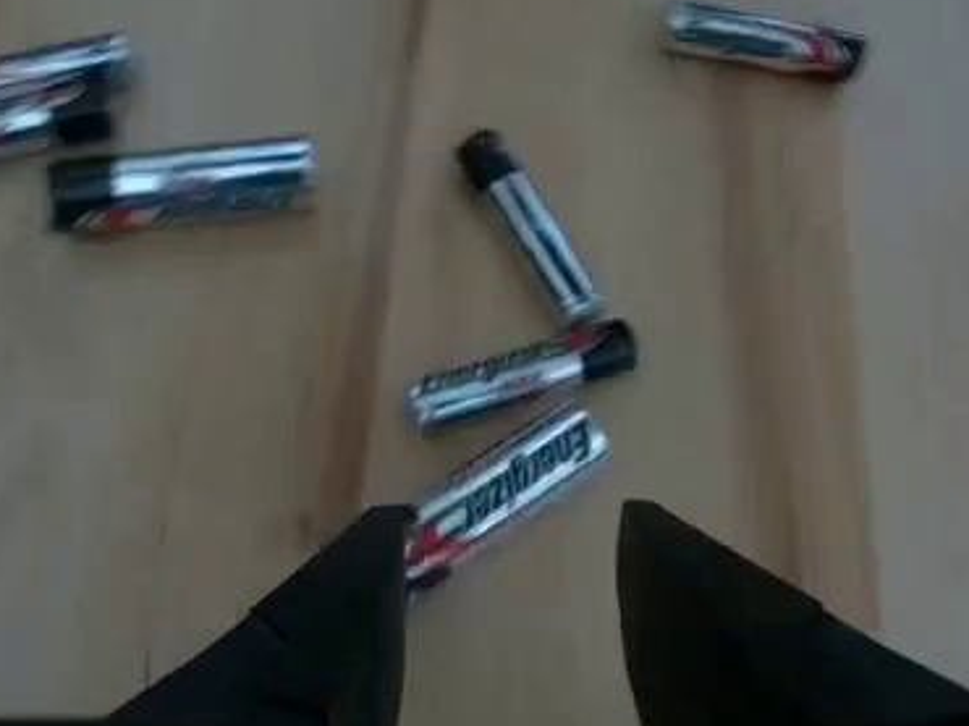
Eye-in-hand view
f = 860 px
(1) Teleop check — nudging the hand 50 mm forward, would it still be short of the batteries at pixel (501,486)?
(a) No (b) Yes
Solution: a
